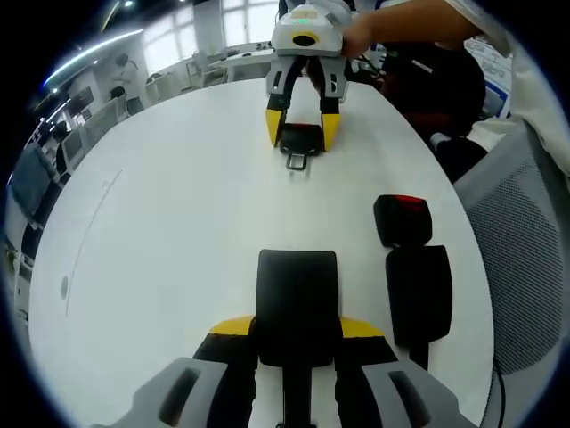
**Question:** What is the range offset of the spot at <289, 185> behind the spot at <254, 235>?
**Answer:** ~31 mm.

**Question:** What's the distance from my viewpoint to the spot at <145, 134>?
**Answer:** ~306 mm.

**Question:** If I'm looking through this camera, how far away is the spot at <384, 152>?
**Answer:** ~232 mm.

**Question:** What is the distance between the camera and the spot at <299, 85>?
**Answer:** ~399 mm.

